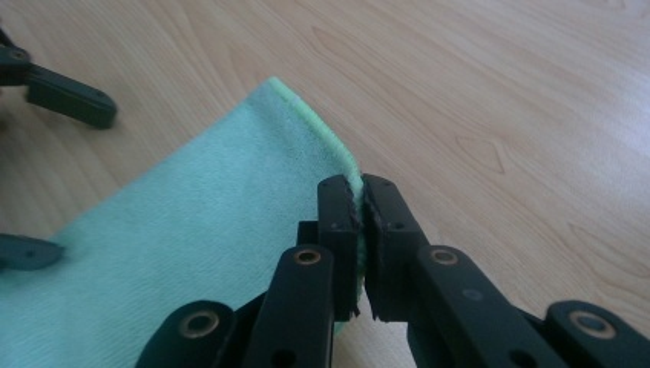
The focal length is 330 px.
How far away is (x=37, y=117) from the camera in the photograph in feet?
0.67

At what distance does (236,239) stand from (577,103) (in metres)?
0.21

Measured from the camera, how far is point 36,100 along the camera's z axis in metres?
0.18

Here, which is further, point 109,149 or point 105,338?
point 109,149

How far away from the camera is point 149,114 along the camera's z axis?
0.658 feet

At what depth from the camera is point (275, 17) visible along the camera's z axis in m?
0.24

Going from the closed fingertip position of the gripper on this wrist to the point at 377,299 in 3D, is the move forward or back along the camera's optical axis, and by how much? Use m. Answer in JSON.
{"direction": "back", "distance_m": 0.034}

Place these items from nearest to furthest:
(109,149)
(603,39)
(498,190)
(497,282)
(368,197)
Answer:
(368,197), (497,282), (498,190), (109,149), (603,39)

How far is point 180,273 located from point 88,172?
0.09 metres

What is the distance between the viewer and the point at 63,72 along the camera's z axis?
22.0cm

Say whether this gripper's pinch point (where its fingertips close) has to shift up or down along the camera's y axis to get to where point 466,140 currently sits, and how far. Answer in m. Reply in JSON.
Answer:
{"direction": "up", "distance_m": 0.031}

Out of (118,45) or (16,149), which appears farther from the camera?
(118,45)

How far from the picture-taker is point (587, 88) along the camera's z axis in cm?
19.8

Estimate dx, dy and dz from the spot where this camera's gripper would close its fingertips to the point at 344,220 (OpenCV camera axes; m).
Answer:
(-0.004, 0.002, -0.032)

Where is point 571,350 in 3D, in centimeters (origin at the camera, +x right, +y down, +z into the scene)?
(3.8, 2.6, 5.1)

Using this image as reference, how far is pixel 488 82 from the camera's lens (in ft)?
0.67

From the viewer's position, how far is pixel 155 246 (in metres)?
0.16

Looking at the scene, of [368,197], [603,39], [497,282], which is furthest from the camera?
[603,39]

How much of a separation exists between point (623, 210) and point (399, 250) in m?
0.15

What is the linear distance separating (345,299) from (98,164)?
0.570 feet

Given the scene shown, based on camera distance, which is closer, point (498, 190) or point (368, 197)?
point (368, 197)

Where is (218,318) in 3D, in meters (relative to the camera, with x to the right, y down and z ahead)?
(-0.018, 0.023, 0.056)

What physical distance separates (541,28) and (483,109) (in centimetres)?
8.8

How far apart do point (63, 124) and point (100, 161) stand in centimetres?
4.1

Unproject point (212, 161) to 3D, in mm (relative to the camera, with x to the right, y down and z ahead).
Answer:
(-61, -12, 181)

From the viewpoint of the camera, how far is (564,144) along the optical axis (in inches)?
7.09

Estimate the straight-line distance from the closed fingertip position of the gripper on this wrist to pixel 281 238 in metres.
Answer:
0.06
